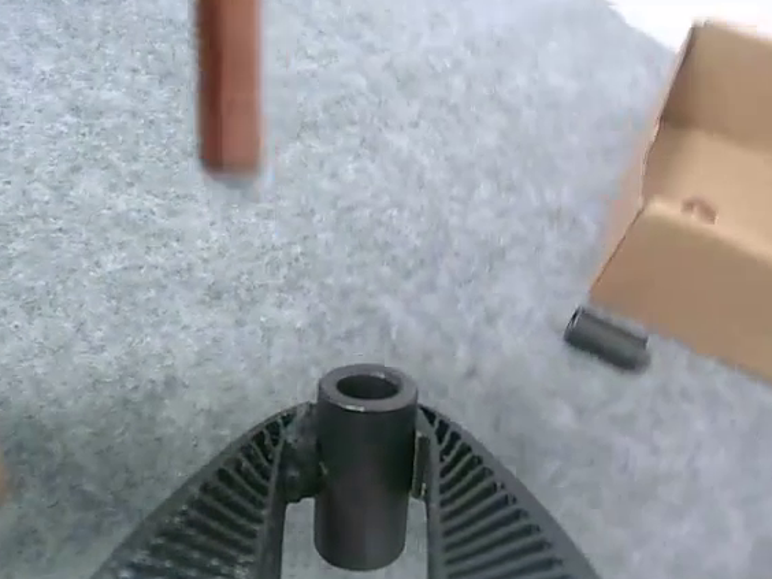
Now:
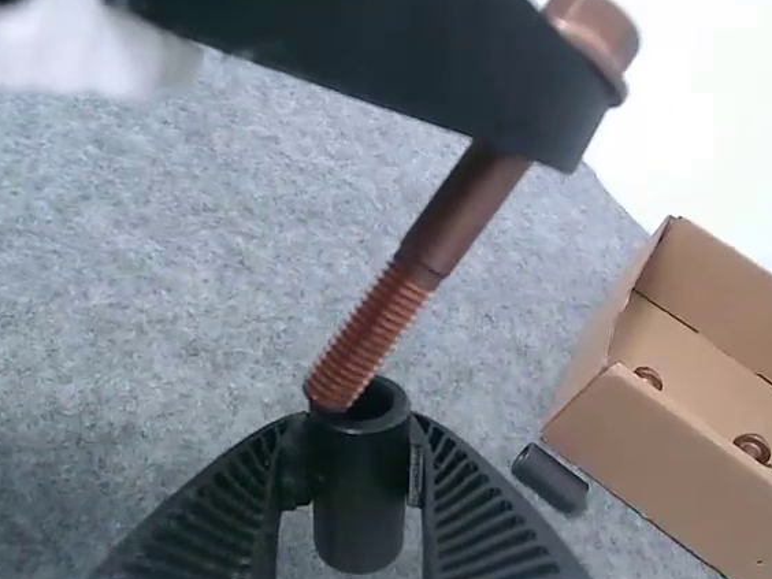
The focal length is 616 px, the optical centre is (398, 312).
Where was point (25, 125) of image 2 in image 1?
[1, 111]
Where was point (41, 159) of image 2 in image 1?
[25, 142]
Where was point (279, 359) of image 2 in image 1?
[302, 282]
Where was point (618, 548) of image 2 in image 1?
[689, 396]
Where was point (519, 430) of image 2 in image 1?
[565, 296]
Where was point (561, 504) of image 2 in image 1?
[623, 361]
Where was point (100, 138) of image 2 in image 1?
[76, 106]
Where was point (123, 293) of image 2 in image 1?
[135, 254]
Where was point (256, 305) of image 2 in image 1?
[269, 234]
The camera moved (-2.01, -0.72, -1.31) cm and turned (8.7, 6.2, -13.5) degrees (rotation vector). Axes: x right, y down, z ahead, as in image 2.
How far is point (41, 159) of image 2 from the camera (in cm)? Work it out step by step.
In image 1: (25, 142)
Lens distortion: small
Without the rotation = (25, 142) rotated by (-8.7, -6.2, 13.5) degrees = (-12, 139)
Shift in x = -12 − 41 = -53 px
Pixels from centre = -12 − 398 = -410 px
Depth = (focal length × move right − pixels from centre × move ahead) ÷ shift = (616 × (-2.01) − (-410) × (-1.31)) ÷ (-53) = (-1238.16 − 537.1) ÷ (-53) = -1775.26 ÷ (-53) = 33.5 cm
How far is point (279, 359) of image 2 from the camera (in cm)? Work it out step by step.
In image 1: (302, 282)
Lens distortion: small
Without the rotation = (302, 282) rotated by (-8.7, -6.2, 13.5) degrees = (231, 345)
Shift in x = 231 − 279 = -48 px
Pixels from centre = 231 − 398 = -167 px
Depth = (focal length × move right − pixels from centre × move ahead) ÷ shift = (616 × (-2.01) − (-167) × (-1.31)) ÷ (-48) = (-1238.16 − 218.77) ÷ (-48) = -1456.93 ÷ (-48) = 30.4 cm
